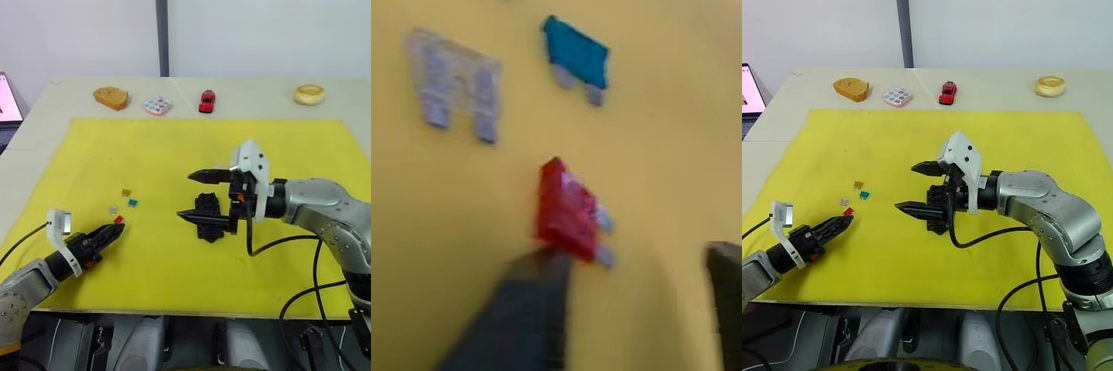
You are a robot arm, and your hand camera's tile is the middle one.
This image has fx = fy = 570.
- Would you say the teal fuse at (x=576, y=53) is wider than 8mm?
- yes
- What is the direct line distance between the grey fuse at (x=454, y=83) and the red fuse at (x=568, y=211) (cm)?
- Best guess: 3.7cm.
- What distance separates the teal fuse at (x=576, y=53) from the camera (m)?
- About 0.143m.
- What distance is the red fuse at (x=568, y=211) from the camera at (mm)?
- The camera is 106mm from the red fuse at (x=568, y=211).
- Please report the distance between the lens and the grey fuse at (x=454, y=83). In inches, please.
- It's roughly 4.6in from the lens.
